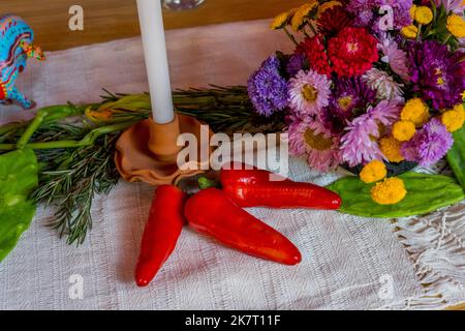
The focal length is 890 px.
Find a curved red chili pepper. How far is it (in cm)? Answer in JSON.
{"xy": [238, 228], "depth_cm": 83.3}
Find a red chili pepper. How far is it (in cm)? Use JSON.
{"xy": [274, 190], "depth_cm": 86.5}
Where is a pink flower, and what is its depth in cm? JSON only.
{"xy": [368, 133], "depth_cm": 82.7}
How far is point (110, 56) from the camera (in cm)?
108.5
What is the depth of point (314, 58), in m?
0.835
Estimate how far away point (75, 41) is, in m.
1.133
